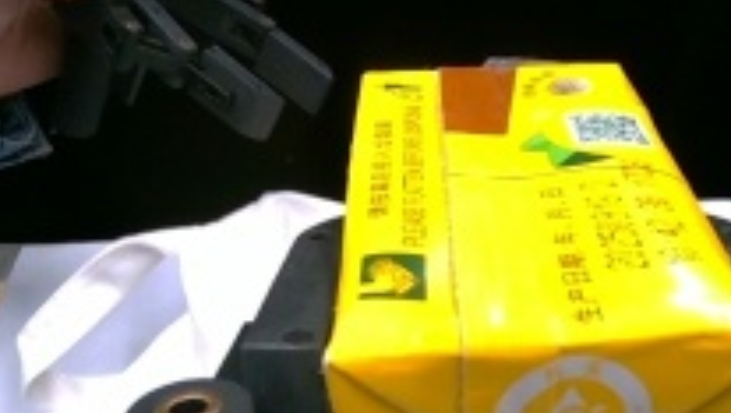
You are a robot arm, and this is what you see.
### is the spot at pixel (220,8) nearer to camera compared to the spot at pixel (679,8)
yes

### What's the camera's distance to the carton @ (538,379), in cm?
6.5 cm

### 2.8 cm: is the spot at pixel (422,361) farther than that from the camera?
yes

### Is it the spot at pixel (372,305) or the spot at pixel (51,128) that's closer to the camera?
the spot at pixel (372,305)

